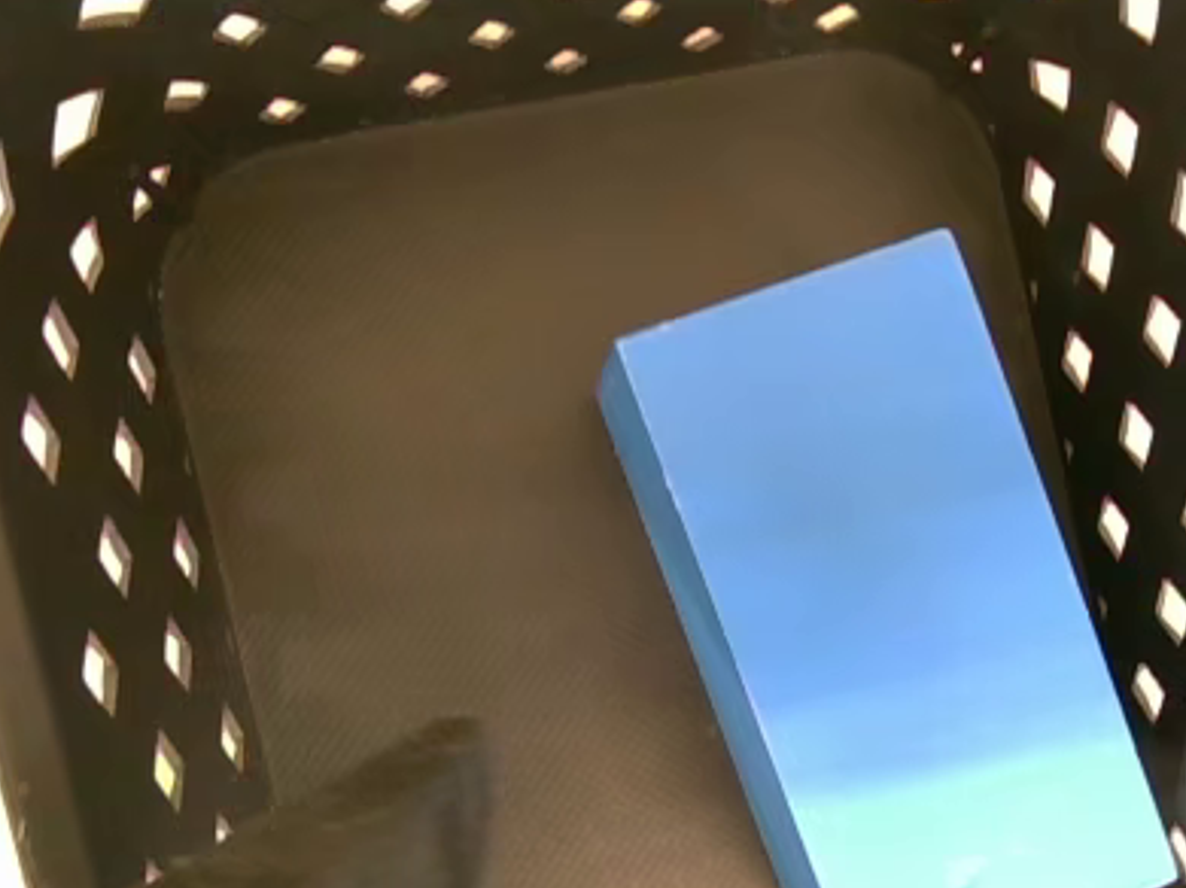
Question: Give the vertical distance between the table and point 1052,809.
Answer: 4.3 centimetres

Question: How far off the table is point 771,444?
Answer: 4.4 centimetres

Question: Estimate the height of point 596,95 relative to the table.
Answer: 0.0 centimetres

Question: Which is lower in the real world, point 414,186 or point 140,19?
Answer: Point 414,186

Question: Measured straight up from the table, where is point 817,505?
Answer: 4.4 centimetres

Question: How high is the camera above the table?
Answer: 16.9 centimetres

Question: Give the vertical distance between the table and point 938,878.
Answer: 4.3 centimetres

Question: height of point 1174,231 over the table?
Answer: 4.2 centimetres

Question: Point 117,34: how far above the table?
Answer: 4.0 centimetres

